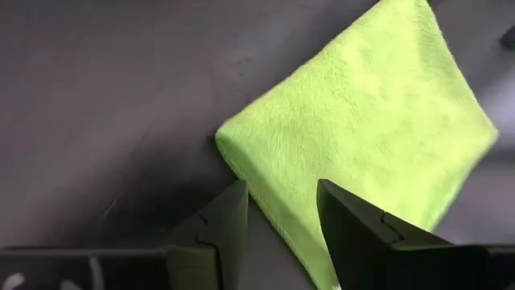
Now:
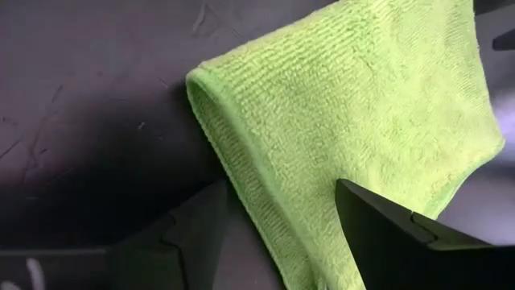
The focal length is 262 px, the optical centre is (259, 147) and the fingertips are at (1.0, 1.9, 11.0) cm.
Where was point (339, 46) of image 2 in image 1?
[320, 92]
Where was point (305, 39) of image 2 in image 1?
[294, 93]
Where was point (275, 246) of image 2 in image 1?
[299, 246]
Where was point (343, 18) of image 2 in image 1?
[320, 70]
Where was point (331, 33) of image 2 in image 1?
[313, 84]
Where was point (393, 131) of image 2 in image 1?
[381, 144]
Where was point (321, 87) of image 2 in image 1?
[311, 124]
